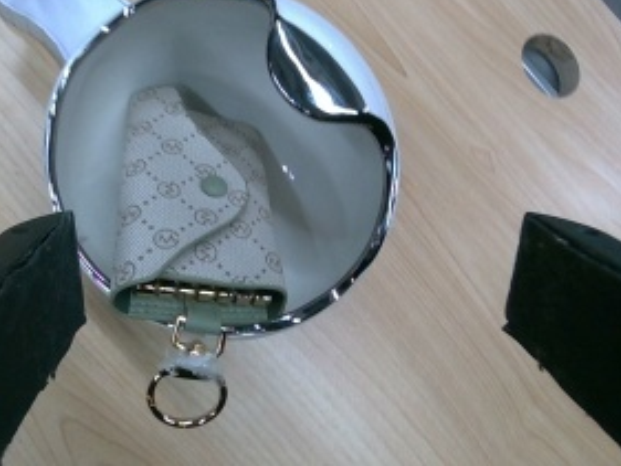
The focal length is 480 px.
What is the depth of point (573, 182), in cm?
32.2
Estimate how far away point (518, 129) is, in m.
0.321
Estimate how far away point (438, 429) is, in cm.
26.3
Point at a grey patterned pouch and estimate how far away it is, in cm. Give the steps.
Location: (197, 259)
Opposite edges: (121, 204), (271, 216)
Apparent size = √((271 − 121)² + (216 − 204)²) = 150 px
Physical size ≈ 5.6 cm
Depth = focal length × physical size / apparent size = 480 × 5.6 / 150 = 17.9 cm
